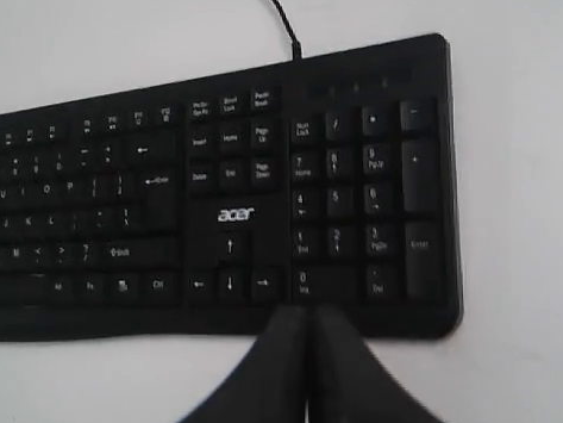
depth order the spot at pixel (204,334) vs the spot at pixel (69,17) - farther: the spot at pixel (69,17)
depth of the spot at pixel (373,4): 32 cm
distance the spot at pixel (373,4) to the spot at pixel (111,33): 19 cm
